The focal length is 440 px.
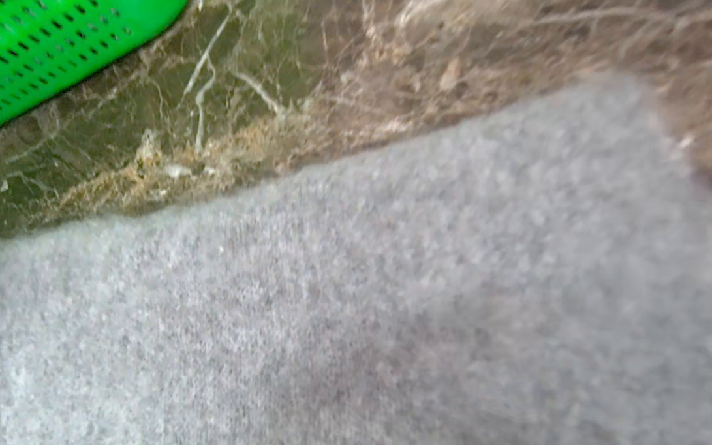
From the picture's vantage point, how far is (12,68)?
0.679 ft

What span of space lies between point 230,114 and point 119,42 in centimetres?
7.7

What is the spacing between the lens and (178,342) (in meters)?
0.145

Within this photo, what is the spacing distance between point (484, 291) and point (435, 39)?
0.340 ft

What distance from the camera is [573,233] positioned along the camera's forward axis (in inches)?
6.00

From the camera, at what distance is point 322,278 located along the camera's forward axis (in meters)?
0.150

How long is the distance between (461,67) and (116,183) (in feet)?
0.559

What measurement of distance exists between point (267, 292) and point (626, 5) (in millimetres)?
155

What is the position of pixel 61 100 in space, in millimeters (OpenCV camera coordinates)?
(-180, -71, 247)

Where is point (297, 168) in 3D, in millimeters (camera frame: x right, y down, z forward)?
(-27, -21, 193)

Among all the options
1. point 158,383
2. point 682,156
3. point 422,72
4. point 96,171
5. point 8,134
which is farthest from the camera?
point 8,134

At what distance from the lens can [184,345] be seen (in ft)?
0.475

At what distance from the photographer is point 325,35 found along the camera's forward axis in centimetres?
21.3

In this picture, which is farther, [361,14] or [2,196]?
[2,196]

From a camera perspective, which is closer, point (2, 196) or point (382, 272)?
point (382, 272)

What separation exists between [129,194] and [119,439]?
4.74 inches

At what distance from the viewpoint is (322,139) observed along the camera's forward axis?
19.6cm

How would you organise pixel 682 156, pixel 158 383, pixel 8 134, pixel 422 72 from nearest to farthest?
1. pixel 158 383
2. pixel 682 156
3. pixel 422 72
4. pixel 8 134

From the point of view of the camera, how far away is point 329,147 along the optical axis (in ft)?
0.634

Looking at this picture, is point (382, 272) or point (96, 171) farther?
point (96, 171)

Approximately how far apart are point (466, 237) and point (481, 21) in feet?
0.294

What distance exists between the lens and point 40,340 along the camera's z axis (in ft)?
0.497

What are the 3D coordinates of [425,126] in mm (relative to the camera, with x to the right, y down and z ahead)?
(24, -34, 187)
